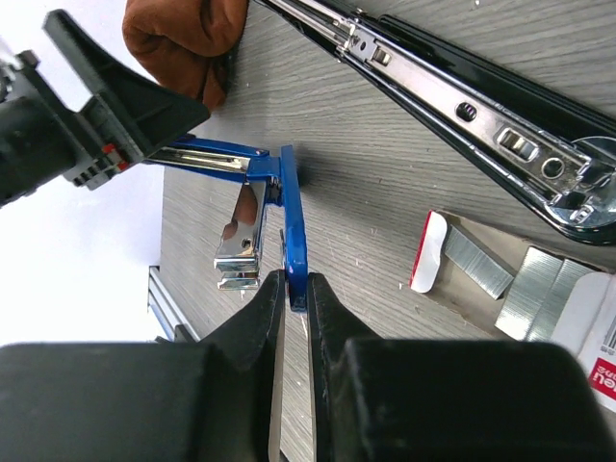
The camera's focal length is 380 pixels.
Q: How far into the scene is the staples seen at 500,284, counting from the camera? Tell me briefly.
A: About 0.145 meters from the camera.
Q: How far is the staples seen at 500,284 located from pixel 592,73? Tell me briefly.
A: Around 0.078 meters.
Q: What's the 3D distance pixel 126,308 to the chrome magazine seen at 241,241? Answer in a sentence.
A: It's about 0.620 meters.
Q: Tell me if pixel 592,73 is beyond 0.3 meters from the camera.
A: no
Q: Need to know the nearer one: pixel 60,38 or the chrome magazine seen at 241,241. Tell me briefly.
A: The chrome magazine seen at 241,241, it seems.
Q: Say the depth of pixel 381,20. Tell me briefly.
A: 0.191 meters from the camera.
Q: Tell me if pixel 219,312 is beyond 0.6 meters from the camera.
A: no
